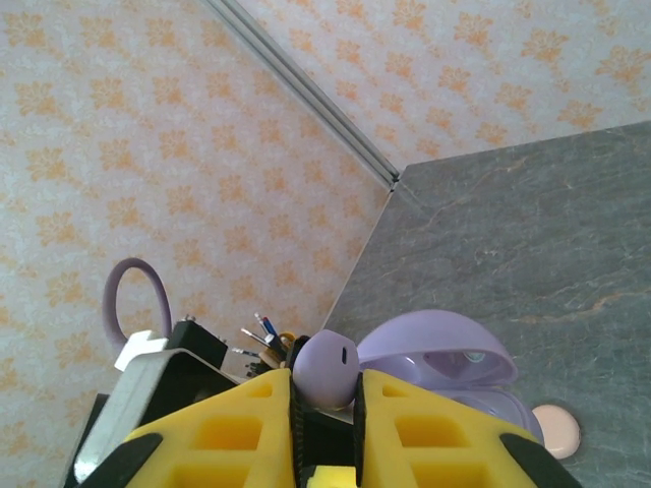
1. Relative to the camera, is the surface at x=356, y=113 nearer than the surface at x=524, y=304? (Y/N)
N
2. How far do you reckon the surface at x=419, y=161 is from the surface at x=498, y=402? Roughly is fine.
About 0.81 meters
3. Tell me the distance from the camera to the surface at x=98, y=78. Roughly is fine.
About 0.62 meters
